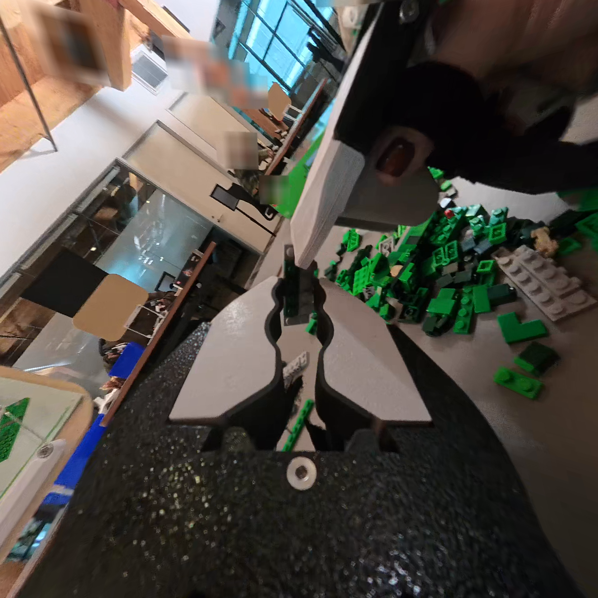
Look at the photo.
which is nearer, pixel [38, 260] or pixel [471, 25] Pixel [471, 25].
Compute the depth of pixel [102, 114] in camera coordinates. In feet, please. About 11.4 feet.
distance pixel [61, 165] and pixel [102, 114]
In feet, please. About 3.2 feet.
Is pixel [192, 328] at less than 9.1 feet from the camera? Yep.
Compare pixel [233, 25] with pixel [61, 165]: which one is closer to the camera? Pixel [61, 165].
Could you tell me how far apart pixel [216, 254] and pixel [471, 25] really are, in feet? About 14.5 feet.
